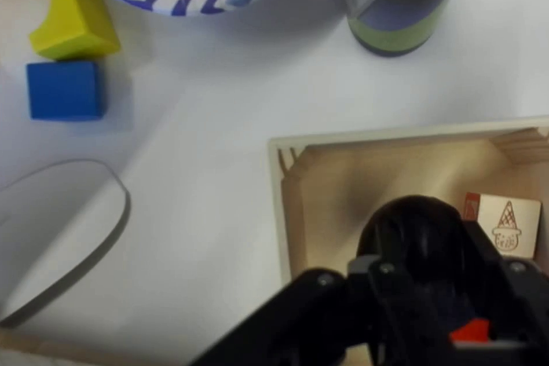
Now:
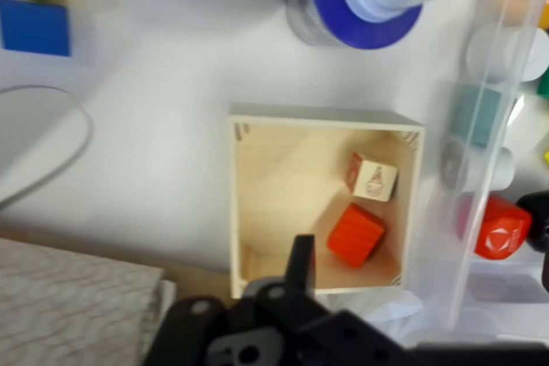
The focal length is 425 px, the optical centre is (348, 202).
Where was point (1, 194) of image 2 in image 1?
[27, 296]
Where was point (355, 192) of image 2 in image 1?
hidden
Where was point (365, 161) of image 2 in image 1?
[484, 197]
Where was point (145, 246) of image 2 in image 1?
[193, 358]
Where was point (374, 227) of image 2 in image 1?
hidden
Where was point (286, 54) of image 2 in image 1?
[354, 76]
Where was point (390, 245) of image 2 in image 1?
out of view
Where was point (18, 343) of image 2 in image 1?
out of view
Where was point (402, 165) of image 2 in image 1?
[547, 197]
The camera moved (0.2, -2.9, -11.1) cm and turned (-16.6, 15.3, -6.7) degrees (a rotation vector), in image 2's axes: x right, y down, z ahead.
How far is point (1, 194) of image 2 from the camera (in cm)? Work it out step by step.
Match in image 1: (27, 296)
Lens distortion: small
Without the rotation = (27, 296) rotated by (16.6, -15.3, 6.7) degrees = (-201, 123)
Shift in x = -201 − 1 = -202 px
Pixels from centre = -201 − 348 = -549 px
Depth = (focal length × move right − pixels from centre × move ahead) ÷ shift = (425 × 0.2 − (-549) × (-11.1)) ÷ (-202) = (85 − 6093.9) ÷ (-202) = -6008.9 ÷ (-202) = 29.7 cm
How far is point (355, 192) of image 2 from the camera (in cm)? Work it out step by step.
Match in image 1: hidden, so can't triangulate
Depth by eye ≈ 33.0 cm
